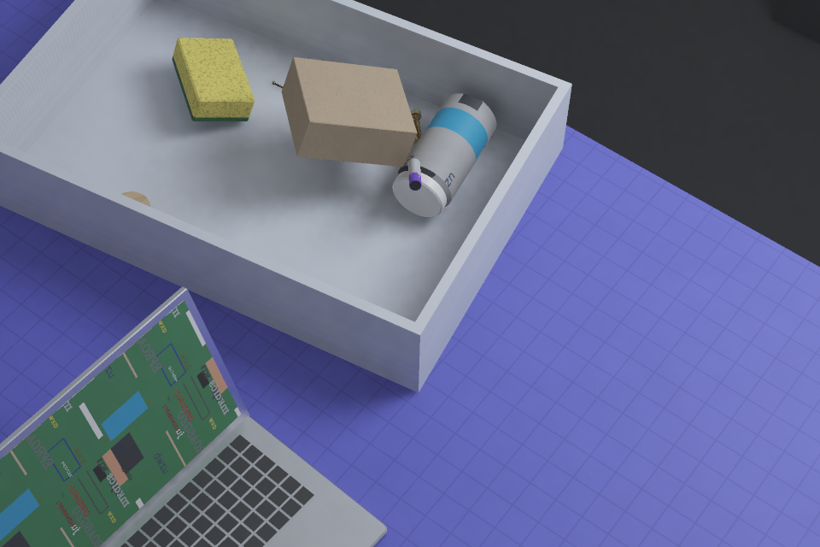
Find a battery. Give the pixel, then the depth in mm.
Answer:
(414, 174), 1817 mm

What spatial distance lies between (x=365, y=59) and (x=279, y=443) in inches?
21.59

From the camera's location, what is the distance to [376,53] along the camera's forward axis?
198.2 centimetres

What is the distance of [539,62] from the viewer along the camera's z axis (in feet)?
10.181

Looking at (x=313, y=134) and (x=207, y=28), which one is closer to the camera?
(x=313, y=134)

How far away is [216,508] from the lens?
1.665 m

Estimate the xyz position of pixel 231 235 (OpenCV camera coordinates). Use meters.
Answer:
(-0.214, -0.046, 1.882)

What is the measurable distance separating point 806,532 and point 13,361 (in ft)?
2.942

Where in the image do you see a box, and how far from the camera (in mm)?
(348, 113), 1818 mm

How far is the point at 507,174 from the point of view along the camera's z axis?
179.1 cm

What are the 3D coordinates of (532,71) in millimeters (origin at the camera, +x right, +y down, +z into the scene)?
(147, -242, 1881)

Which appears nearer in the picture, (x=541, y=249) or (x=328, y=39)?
(x=541, y=249)

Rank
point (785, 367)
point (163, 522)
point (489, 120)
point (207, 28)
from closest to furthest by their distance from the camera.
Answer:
point (163, 522) → point (785, 367) → point (489, 120) → point (207, 28)

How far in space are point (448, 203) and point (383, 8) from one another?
4.530 feet

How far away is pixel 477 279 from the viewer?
1.818 m

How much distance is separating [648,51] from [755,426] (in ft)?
4.958

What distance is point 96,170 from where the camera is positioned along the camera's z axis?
1.936 m

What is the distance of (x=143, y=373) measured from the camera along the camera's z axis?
63.16 inches

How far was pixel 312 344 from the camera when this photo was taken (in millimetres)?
1798
